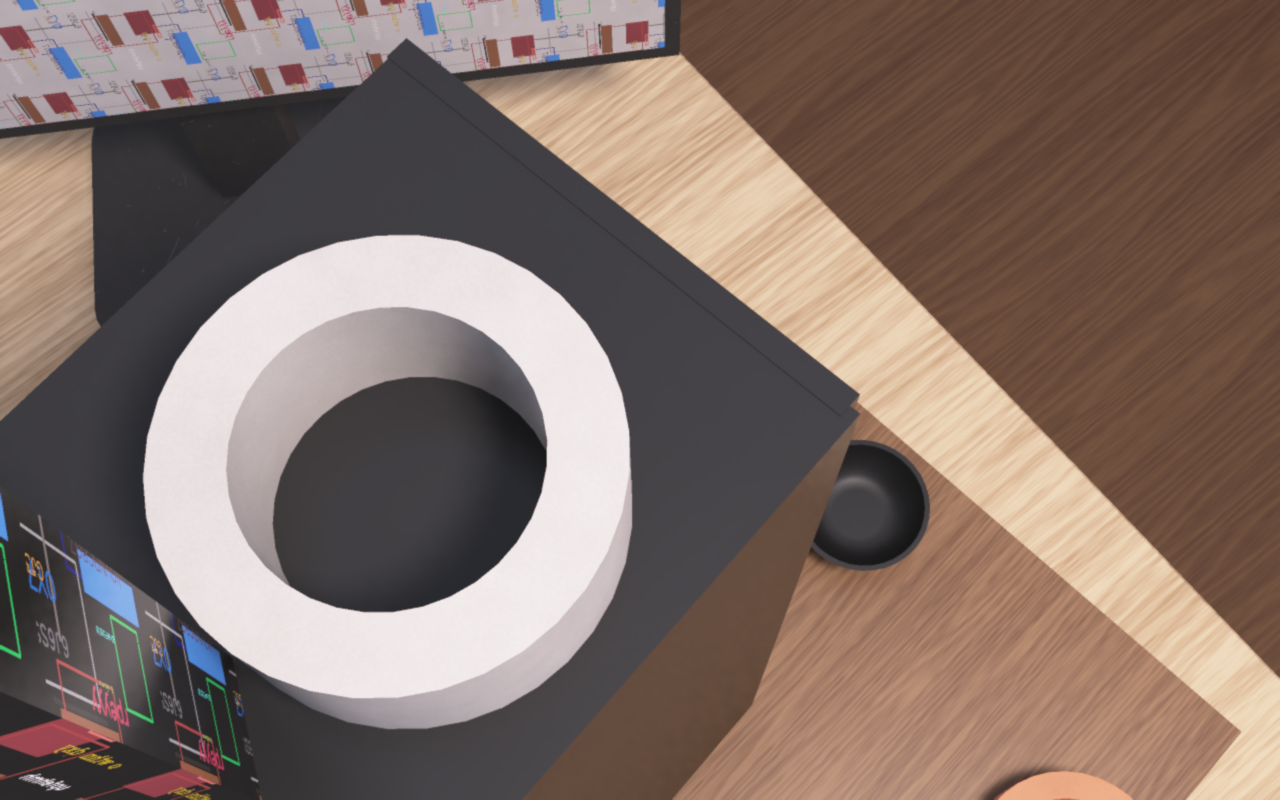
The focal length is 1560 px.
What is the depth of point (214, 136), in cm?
92.4
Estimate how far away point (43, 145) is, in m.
1.02
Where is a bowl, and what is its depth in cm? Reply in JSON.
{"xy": [873, 509], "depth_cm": 92.6}
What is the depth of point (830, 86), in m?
2.08
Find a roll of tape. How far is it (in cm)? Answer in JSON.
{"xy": [338, 352], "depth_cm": 40.0}
